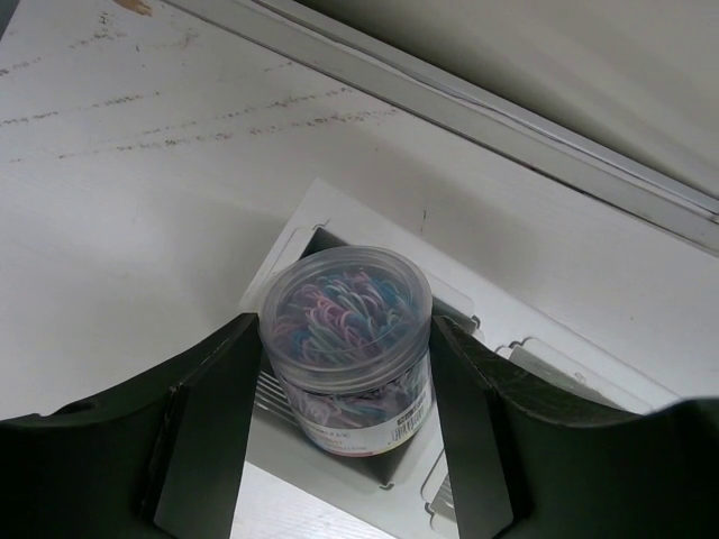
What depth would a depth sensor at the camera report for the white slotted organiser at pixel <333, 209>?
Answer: about 17.2 cm
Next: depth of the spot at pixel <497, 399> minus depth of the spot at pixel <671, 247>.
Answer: about -25.9 cm
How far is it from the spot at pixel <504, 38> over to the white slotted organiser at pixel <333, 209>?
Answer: about 20.3 cm
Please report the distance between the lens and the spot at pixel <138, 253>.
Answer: about 28.4 cm
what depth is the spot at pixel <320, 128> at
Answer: about 30.2 cm
